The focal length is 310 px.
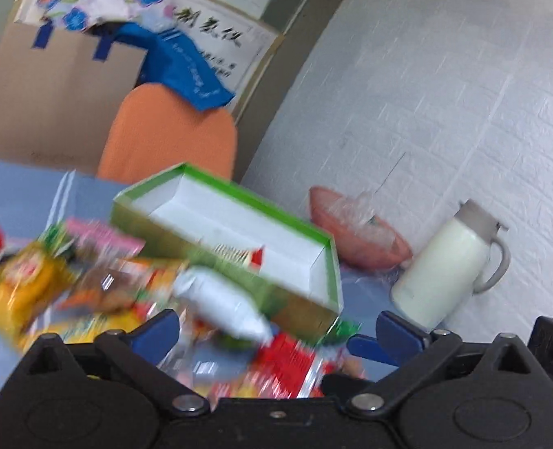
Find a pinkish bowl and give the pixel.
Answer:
(356,232)

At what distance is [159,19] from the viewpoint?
25.69 inches

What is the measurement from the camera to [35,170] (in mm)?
350

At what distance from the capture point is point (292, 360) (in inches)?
10.51

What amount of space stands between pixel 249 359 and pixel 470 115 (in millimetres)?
685

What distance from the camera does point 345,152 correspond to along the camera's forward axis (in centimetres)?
85.6

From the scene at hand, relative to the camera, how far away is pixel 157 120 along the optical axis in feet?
2.155

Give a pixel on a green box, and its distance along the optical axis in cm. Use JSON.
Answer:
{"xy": [230, 224], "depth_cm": 49.6}

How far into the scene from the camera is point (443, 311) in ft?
1.630

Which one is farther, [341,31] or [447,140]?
[341,31]

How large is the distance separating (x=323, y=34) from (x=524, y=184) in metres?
0.898

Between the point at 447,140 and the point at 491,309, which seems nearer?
the point at 491,309

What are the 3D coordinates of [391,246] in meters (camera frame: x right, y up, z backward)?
(0.226, -0.042, -0.567)

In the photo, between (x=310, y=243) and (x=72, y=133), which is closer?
(x=310, y=243)

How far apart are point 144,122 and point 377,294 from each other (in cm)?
63.1

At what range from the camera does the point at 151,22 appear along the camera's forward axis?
2.108 feet

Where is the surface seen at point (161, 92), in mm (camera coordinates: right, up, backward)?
(-274, 320, -643)

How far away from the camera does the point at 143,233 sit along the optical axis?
296mm

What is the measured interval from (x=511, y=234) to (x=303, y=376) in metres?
0.520

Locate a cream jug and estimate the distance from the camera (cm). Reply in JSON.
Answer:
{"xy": [446, 265], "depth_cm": 48.0}
